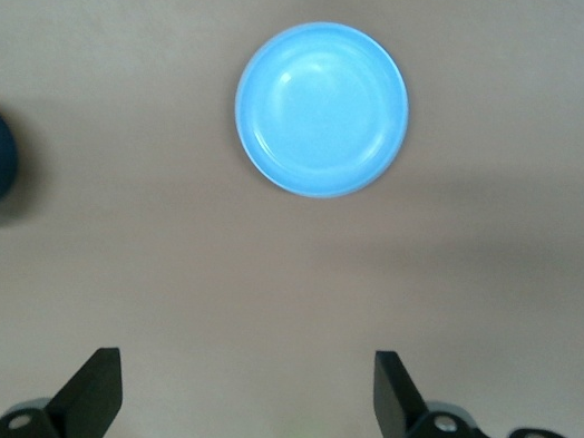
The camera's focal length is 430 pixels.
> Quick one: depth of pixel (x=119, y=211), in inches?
It's 22.3 in away.
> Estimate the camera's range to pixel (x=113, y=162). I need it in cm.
54.8 cm or so.
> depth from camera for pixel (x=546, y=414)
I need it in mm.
About 631 mm from the camera.
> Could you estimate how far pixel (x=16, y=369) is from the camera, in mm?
Looks like 649 mm.
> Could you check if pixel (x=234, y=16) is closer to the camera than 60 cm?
yes
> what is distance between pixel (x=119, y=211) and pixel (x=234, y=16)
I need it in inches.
The distance is about 11.4 in.
